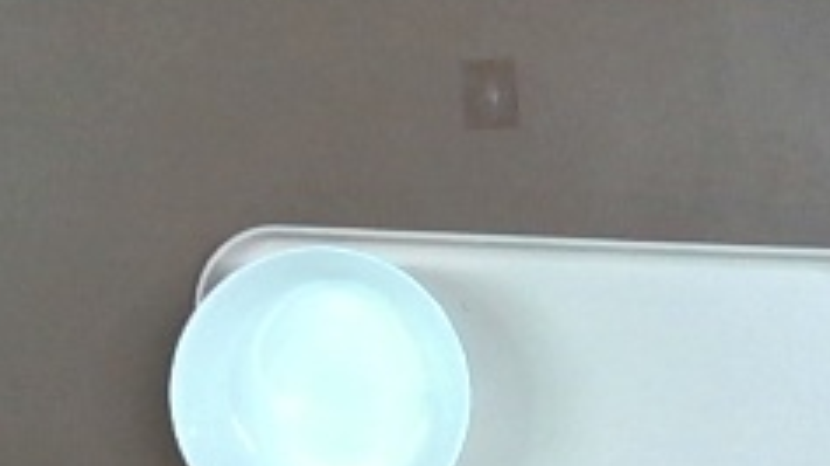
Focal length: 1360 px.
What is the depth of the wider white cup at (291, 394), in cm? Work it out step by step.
Physical size ≈ 12.0 cm
Edge pixels: (169, 394), (467, 394)
Apparent size = 467 − 169 = 298 px
Depth = focal length × physical size / apparent size = 1360 × 12.0 / 298 = 54.8 cm
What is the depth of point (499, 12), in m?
0.580
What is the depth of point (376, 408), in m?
0.575
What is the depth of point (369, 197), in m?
0.587
